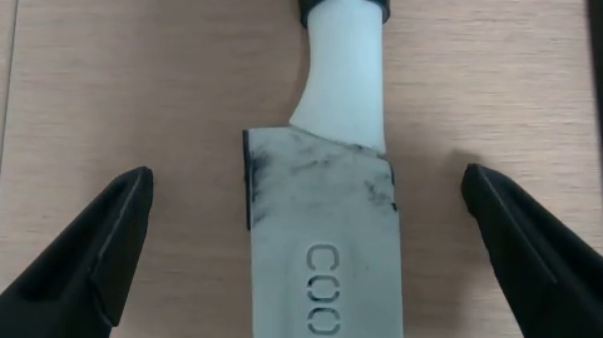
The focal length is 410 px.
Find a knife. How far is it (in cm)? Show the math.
Location: (324, 227)
Opposite edges: (246, 189), (393, 184)
Apparent span = √((393 - 246)² + (189 - 184)²) = 147 px
Real span ≈ 4.4 cm
Distance = focal length × real span / apparent span = 410 × 4.4 / 147 = 12.3 cm
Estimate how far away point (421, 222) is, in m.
0.138
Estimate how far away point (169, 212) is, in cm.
14.1
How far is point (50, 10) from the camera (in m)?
0.155
